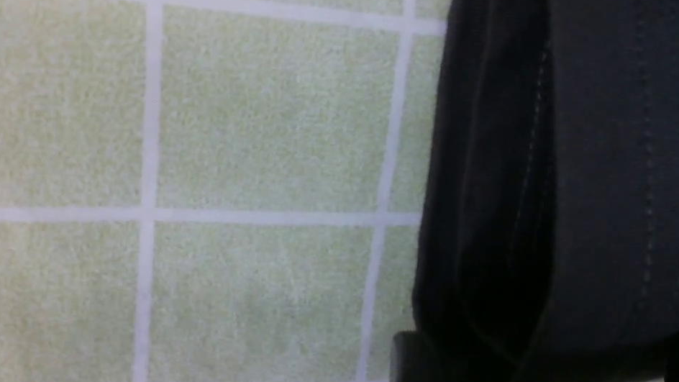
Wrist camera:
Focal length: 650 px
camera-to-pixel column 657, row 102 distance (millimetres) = 115
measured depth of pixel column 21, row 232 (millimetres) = 112
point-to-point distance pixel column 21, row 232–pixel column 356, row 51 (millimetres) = 69
